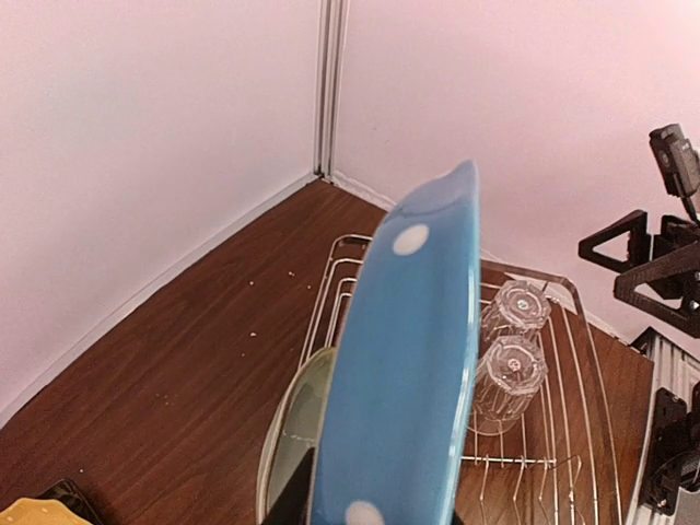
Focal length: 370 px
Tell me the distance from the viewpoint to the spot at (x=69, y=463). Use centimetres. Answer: 29.5
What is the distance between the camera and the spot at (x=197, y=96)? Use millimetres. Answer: 418
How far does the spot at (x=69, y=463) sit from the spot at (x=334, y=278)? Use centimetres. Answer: 43.4
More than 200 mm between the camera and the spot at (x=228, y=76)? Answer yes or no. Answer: yes
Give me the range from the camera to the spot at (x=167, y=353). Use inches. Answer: 16.3
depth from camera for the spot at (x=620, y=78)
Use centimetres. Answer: 34.5
